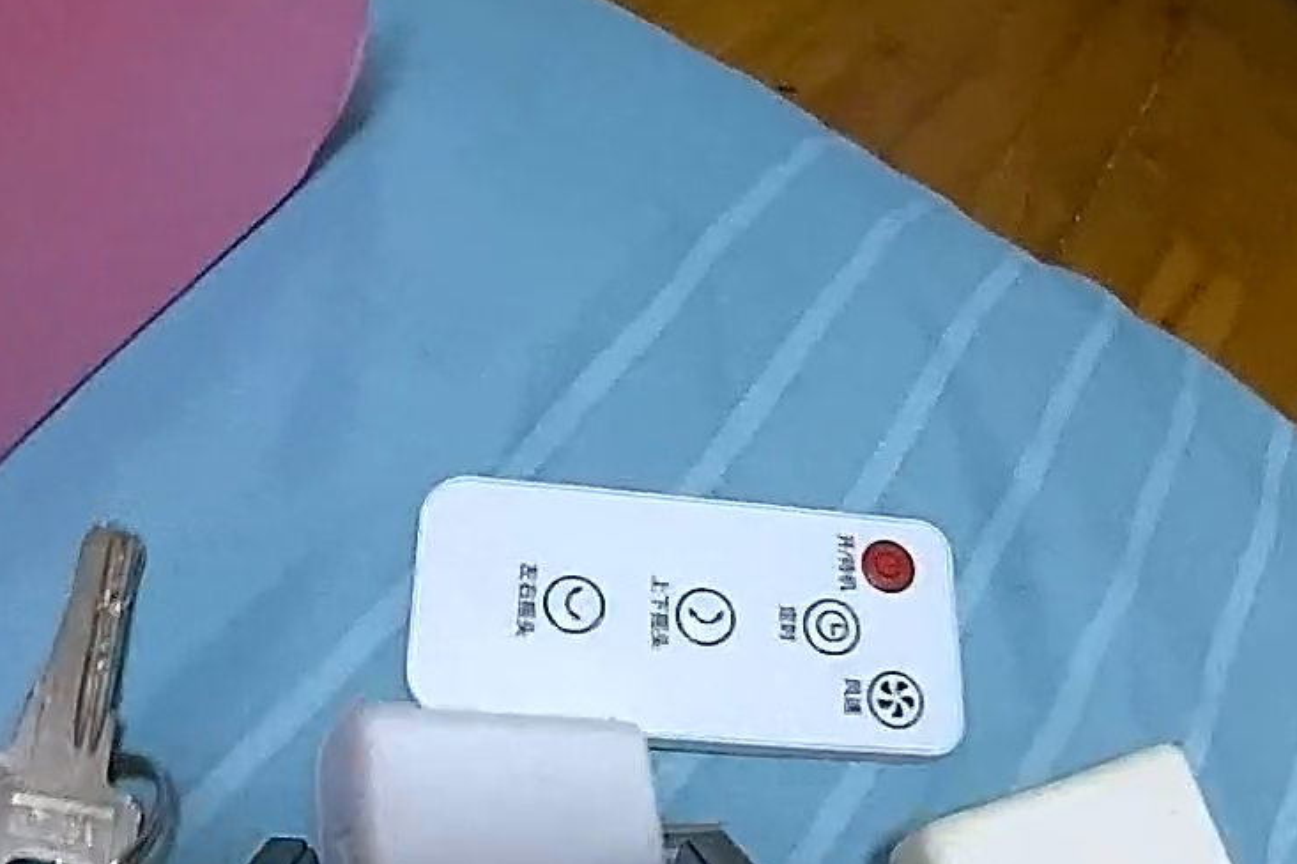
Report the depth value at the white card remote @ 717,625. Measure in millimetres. 194
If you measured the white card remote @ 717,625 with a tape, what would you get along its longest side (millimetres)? 85
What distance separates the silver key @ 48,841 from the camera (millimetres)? 173
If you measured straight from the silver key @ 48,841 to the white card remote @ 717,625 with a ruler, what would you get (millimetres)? 101
